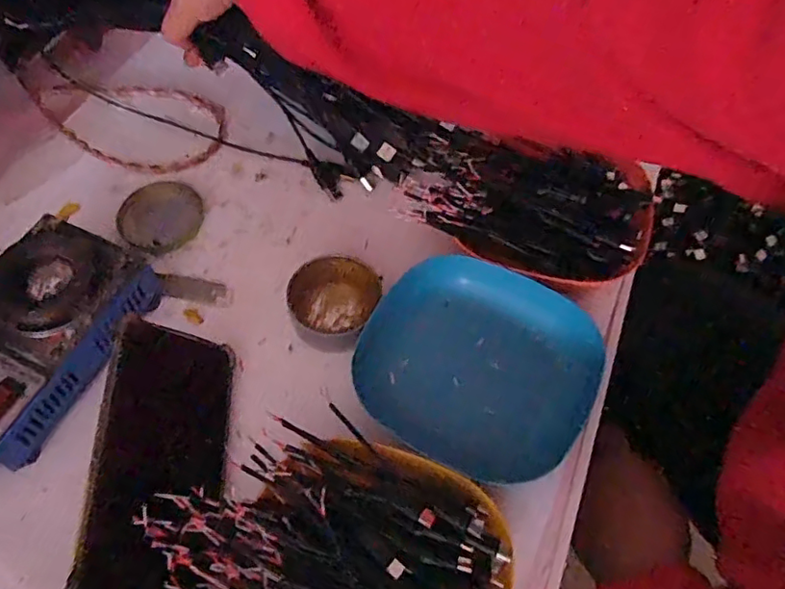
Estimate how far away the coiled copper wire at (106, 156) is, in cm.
51.8
